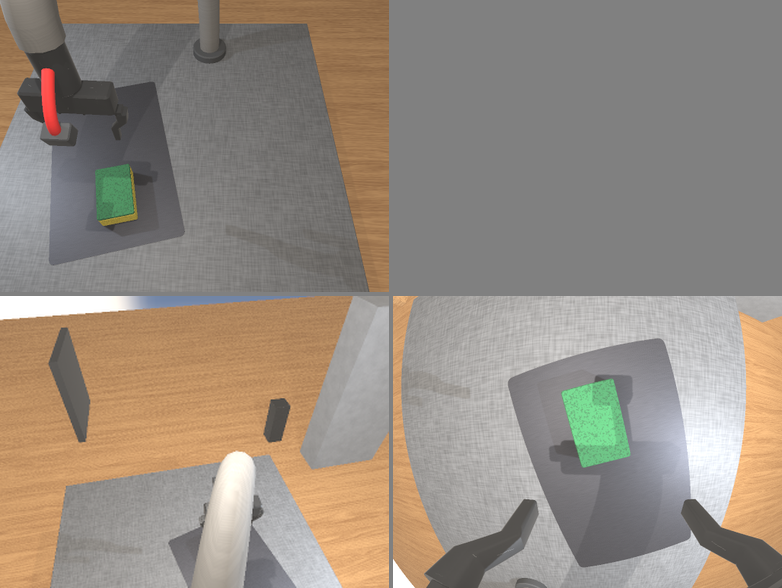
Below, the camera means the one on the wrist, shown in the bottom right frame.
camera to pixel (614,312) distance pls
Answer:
23.8 centimetres
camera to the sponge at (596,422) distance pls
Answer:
23.9 centimetres
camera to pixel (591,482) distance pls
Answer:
30.1 centimetres
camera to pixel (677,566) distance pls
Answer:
35.2 centimetres
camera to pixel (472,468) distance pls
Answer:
30.4 centimetres
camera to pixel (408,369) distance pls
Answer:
26.0 centimetres
